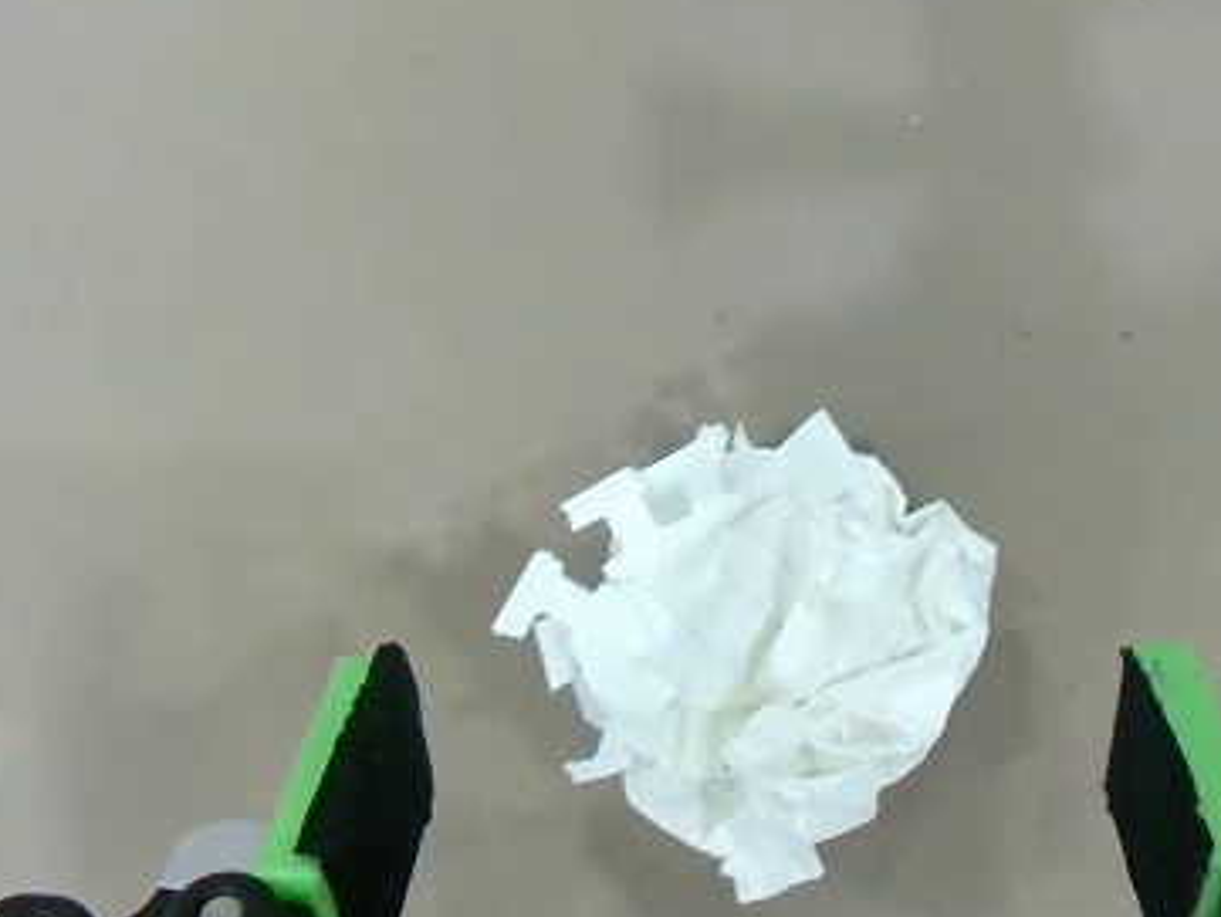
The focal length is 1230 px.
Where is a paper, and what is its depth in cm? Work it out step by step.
Position in the image: (769, 651)
Opposite edges: (626, 786), (875, 457)
Size in pixels = √((875 − 626)² + (786 − 457)²) = 413 px
True size ≈ 5.0 cm
Depth = focal length × true size ÷ size in pixels = 1230 × 5.0 ÷ 413 = 14.9 cm
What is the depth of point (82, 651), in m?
0.182
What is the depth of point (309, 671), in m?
0.176
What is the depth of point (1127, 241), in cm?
15.0
